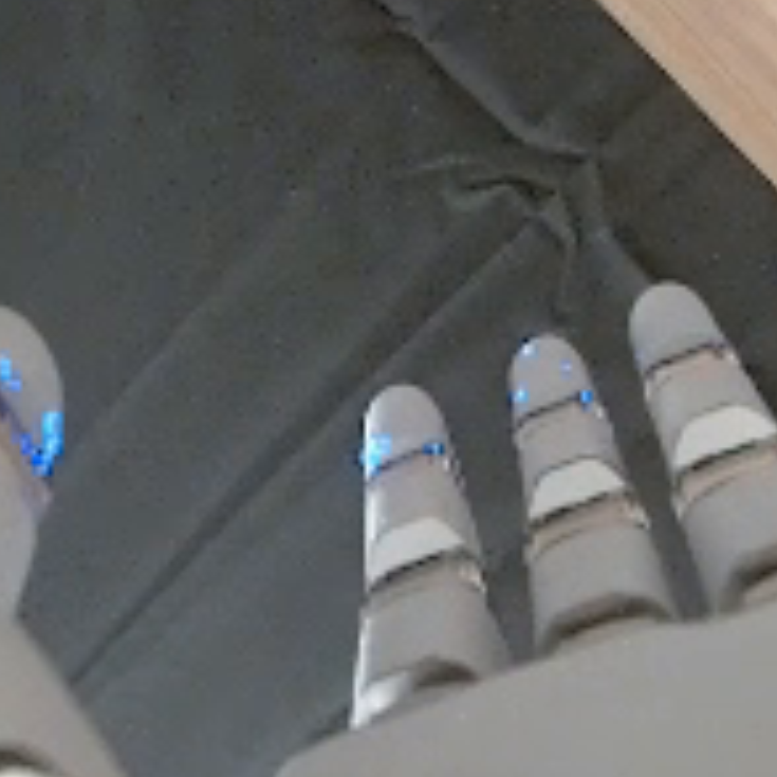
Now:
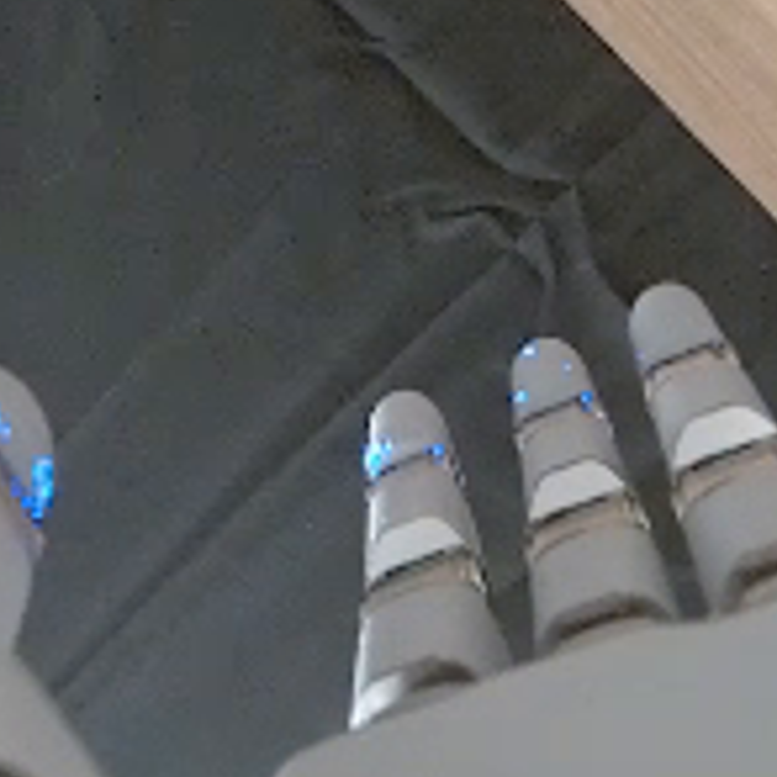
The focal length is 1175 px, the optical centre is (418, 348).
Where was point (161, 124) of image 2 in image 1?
[199, 100]
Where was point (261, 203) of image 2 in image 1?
[298, 176]
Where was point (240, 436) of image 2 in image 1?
[286, 392]
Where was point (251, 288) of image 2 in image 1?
[291, 255]
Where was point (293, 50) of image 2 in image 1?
[323, 30]
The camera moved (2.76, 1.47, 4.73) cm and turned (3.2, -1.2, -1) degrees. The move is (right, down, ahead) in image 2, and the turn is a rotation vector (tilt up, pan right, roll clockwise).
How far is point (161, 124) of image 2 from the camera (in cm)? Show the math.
Same point in image 1: (199, 100)
Lens distortion: small, but non-square pixels can throw off triangulation
Estimated depth ≈ 59.5 cm
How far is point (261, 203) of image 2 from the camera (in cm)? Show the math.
Same point in image 1: (298, 176)
Lens distortion: small, but non-square pixels can throw off triangulation
Estimated depth ≈ 56.2 cm
